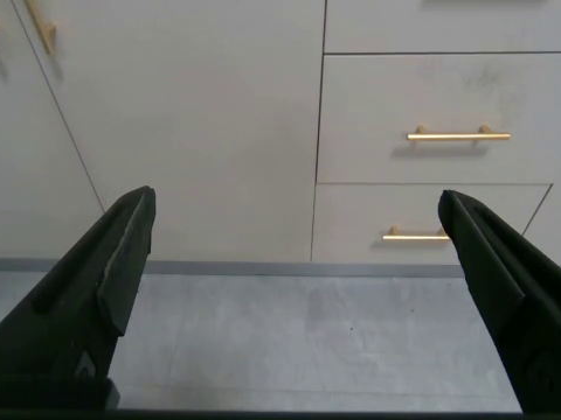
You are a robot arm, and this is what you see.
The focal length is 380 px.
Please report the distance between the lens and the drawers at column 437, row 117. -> 54 cm
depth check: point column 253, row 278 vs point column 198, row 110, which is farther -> point column 253, row 278
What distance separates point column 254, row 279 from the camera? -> 84 cm
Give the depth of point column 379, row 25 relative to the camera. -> 46 cm
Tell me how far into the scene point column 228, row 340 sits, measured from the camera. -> 75 cm
